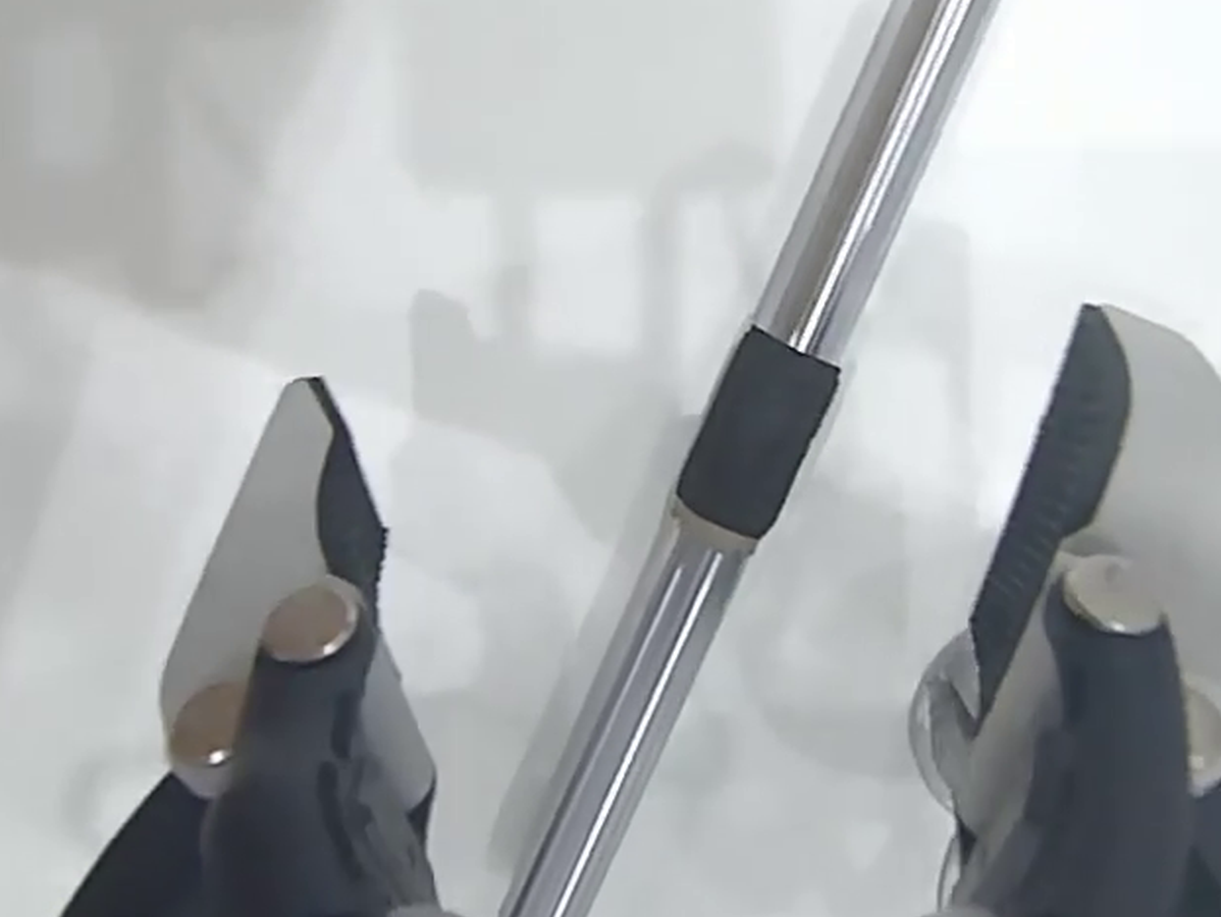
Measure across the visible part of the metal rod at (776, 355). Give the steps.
True size ≈ 1.8 cm
Endpoints: (739, 339), (840, 384)
Size in the image = √((840 − 739)² + (384 − 339)²) = 111 px
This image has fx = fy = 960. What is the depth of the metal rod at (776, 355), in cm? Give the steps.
Distance from the camera = focal length × true size / size in the image = 960 × 1.8 / 111 = 15.6 cm
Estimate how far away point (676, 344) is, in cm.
17.8
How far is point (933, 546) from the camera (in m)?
0.18
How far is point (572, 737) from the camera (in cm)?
18.6
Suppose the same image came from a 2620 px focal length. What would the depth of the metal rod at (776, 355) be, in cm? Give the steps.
Distance from the camera = focal length × true size / size in the image = 2620 × 1.8 / 111 = 42.5 cm
